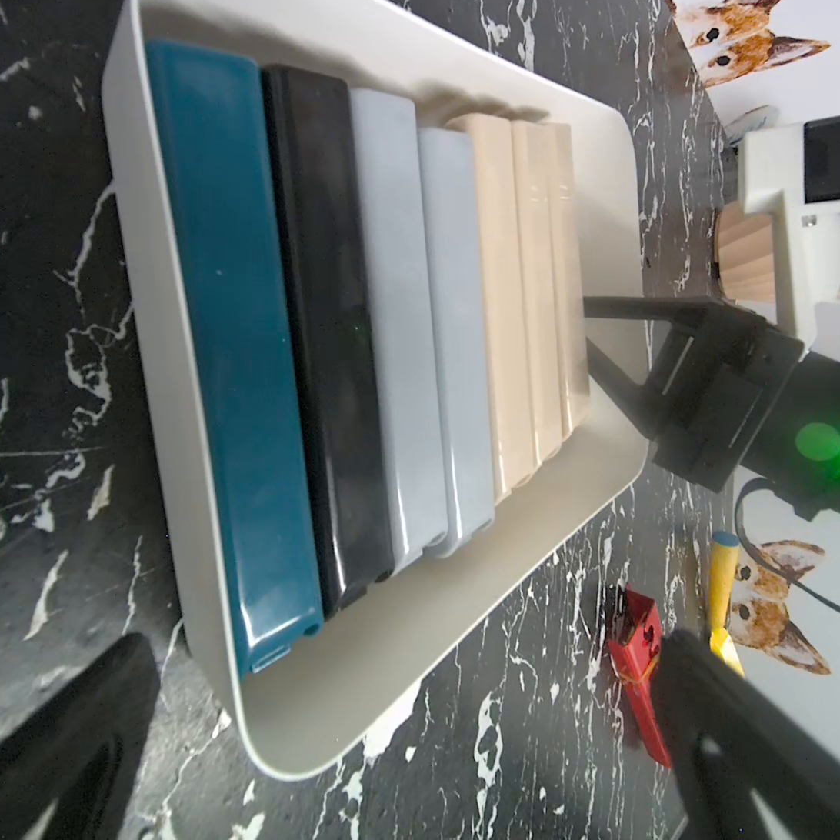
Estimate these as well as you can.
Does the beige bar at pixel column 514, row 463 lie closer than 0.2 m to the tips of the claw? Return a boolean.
true

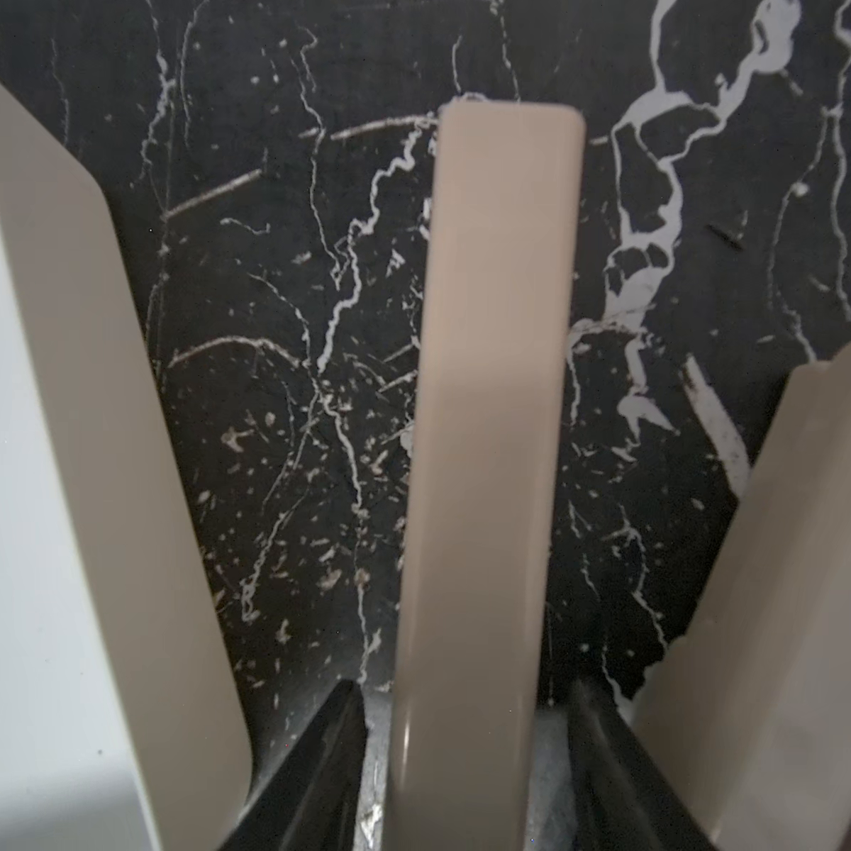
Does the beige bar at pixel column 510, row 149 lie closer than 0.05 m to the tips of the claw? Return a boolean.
false

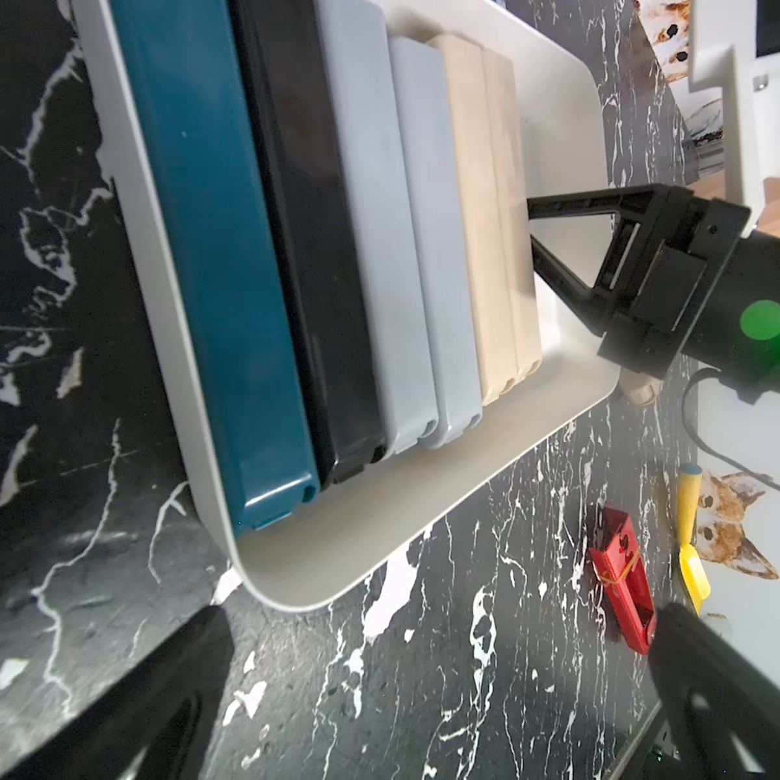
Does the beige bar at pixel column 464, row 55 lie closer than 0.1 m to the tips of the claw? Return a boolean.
false

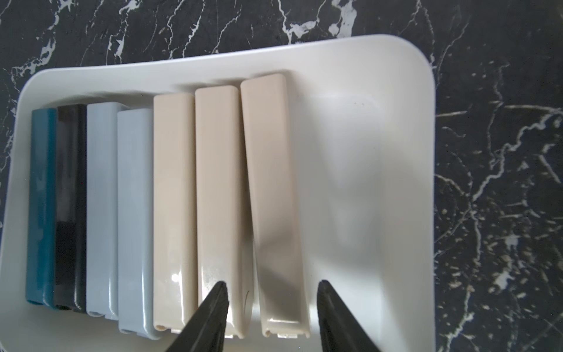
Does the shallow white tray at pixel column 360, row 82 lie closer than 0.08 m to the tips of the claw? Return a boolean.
false

